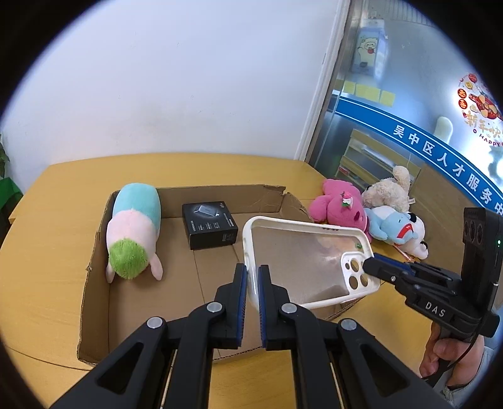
**Question:** Express the location of the pastel plush relative to the camera as a 3D vector in m, with the axes being x right, y down, z forward.
**Answer:** (-0.183, 0.013, 0.254)

